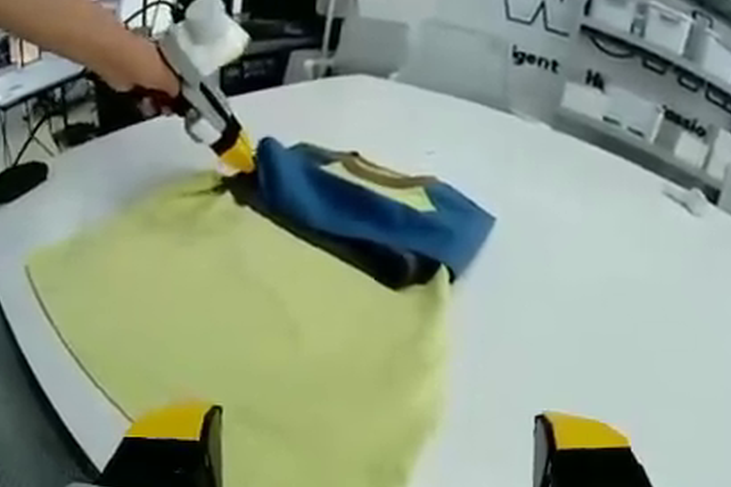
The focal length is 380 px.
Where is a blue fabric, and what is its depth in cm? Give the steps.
Position in the image: (300, 191)
Endpoints: (258, 166), (483, 240)
Size in pixels = √((483 − 258)² + (240 − 166)²) = 237 px
Actual size ≈ 25.5 cm
Depth = focal length × actual size / size in pixels = 380 × 25.5 / 237 = 40.9 cm
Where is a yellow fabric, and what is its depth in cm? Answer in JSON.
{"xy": [186, 302], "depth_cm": 26.2}
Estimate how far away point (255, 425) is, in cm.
19.2
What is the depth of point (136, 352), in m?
0.21
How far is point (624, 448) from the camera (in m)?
0.07
